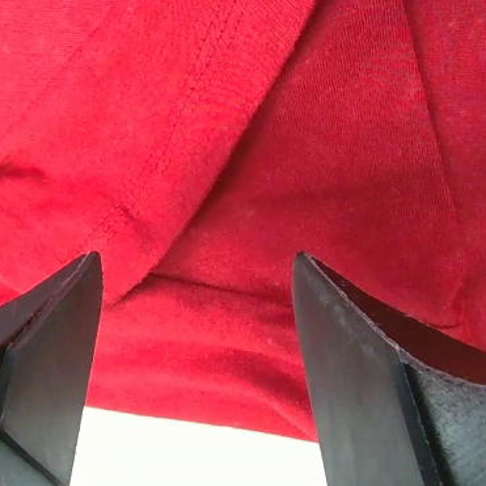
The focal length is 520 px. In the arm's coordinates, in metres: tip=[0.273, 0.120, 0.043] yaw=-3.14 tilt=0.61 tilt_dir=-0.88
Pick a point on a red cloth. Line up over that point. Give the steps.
Red cloth: pixel (197, 81)
Spot straight below the gripper: (232, 224)
Gap right in the image ≈ -0.010 m
Gap up in the image ≈ 0.048 m
Image right, in the arm's axes = (cos(yaw), sin(yaw)) = (cos(-3.14), sin(-3.14)) = (-1.000, -0.002)
Image up, in the arm's axes = (-sin(yaw), cos(yaw)) = (0.002, -1.000)
Move = gap right × image right + gap up × image up = -0.010 × (-1.000, -0.002) + 0.048 × (0.002, -1.000) = (0.010, -0.048) m
Target = tip + move = (0.273, 0.120) + (0.010, -0.048) = (0.283, 0.072) m
Length of the move = √(0.010² + (-0.048)²) = 0.049 m
Lined up already (within 0.02 m)? 0.049 ≥ 0.02, so no
